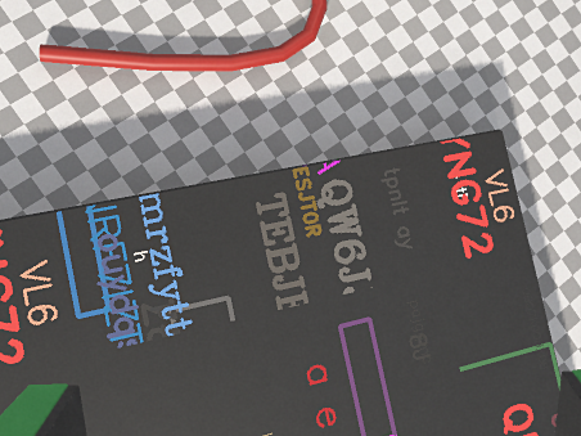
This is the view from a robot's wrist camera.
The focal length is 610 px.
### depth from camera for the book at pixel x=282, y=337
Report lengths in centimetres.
21.7 centimeters

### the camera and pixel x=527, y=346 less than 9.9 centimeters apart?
no

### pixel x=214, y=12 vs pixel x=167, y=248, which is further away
pixel x=214, y=12

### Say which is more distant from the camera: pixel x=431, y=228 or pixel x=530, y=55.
pixel x=530, y=55

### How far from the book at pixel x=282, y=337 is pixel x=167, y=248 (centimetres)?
5.1 centimeters

